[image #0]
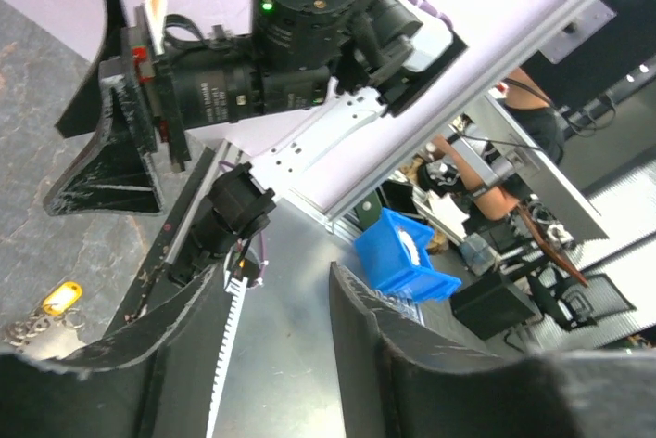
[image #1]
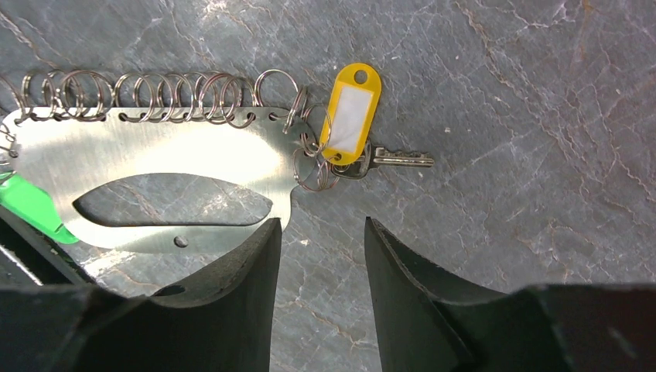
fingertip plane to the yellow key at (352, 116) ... 4.6 cm.
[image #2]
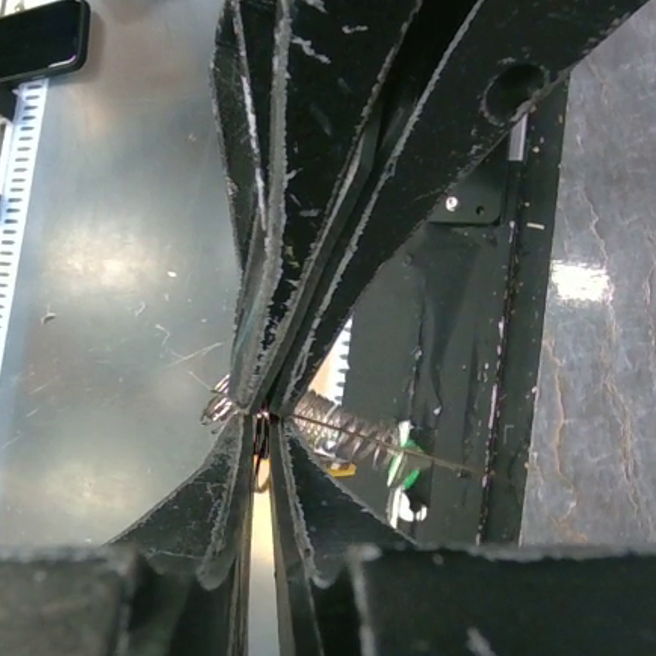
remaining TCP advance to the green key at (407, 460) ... 16.4 cm.
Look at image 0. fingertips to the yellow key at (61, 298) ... 36.6 cm.
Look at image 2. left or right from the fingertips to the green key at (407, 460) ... Right.
